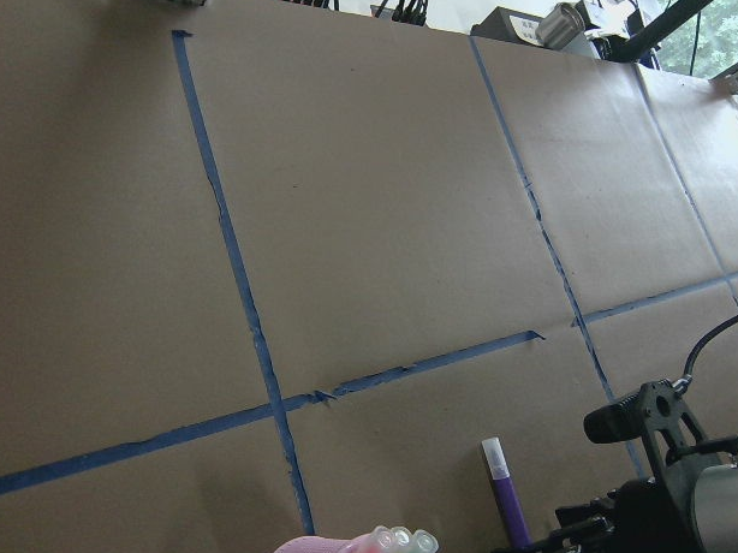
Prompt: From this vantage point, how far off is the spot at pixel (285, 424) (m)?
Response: Approx. 0.425 m.

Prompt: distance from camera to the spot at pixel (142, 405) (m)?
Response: Approx. 0.377 m.

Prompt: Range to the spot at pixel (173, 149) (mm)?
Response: Approx. 458 mm.

